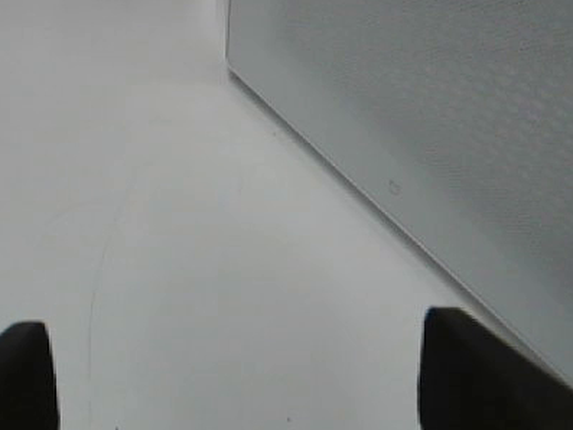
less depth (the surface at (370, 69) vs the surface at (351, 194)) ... the surface at (370, 69)
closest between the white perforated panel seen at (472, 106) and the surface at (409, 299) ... the white perforated panel seen at (472, 106)
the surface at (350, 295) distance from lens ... 42.6 centimeters
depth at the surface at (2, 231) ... 43.3 centimeters
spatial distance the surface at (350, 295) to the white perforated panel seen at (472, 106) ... 13.2 centimeters
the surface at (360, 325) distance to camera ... 41.3 centimeters
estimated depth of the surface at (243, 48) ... 51.6 centimeters
